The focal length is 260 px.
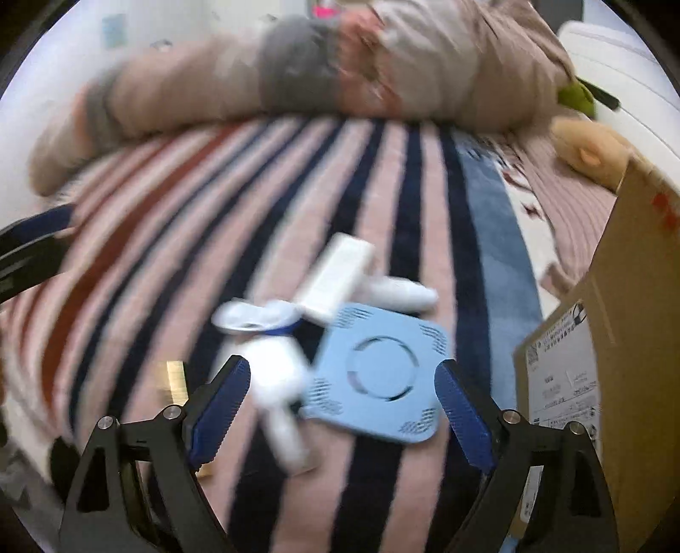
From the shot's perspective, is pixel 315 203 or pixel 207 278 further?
pixel 315 203

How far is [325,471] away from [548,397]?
14.3 centimetres

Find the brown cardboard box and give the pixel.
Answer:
(616, 340)

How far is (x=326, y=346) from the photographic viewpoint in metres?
0.156

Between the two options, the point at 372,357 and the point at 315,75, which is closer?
the point at 372,357

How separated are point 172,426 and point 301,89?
21.15 inches

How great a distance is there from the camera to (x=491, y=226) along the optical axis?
0.259 metres

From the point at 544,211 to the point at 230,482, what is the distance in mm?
447

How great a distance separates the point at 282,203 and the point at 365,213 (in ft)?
0.309

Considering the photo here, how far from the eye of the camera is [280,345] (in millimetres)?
170

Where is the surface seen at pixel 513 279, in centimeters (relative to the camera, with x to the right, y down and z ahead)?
(16.8, -1.1, 21.4)

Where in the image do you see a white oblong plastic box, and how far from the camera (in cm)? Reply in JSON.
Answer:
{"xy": [336, 277], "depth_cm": 20.0}

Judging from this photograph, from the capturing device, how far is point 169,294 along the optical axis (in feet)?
0.682

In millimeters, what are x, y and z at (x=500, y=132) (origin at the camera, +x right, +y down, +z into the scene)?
(356, -351, 420)

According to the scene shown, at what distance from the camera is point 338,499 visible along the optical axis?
0.121m

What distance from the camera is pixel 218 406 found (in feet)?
0.262

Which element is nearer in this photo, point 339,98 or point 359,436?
point 359,436

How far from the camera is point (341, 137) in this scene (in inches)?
15.66

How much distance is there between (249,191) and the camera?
297 millimetres
